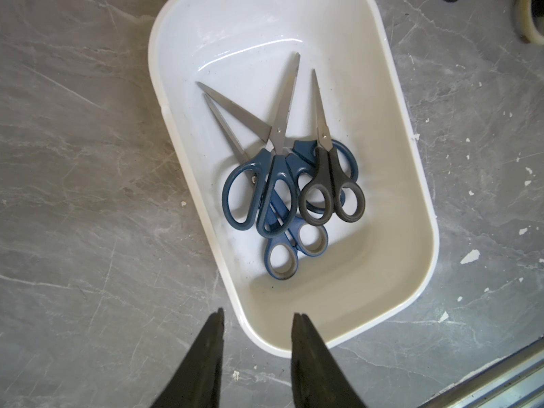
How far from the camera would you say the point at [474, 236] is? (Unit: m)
~0.277 m
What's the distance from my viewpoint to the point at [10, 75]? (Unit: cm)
~16.3 cm
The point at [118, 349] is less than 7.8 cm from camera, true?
no
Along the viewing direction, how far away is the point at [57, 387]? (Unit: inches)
~7.3 in
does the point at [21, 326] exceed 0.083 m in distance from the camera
yes
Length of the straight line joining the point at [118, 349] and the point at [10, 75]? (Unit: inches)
~9.1 in
